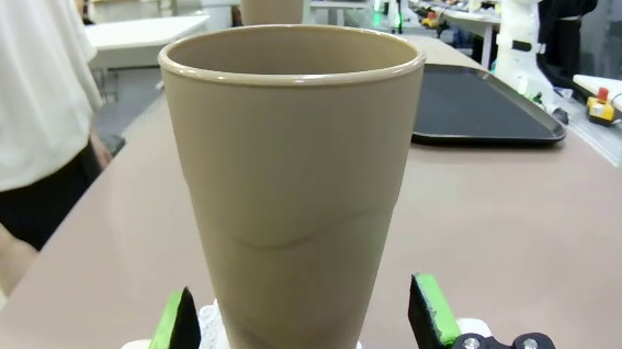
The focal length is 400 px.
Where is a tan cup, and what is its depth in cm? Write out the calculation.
Pixel: (267, 4)
Endpoints: (241, 5), (304, 5)
Apparent size = 304 − 241 = 63 px
Physical size ≈ 8.0 cm
Distance = focal length × physical size / apparent size = 400 × 8.0 / 63 = 50.8 cm
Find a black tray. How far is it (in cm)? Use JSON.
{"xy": [470, 108], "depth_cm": 53.4}
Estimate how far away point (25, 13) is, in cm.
46.0
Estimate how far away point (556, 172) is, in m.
0.364
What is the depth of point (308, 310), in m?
0.134
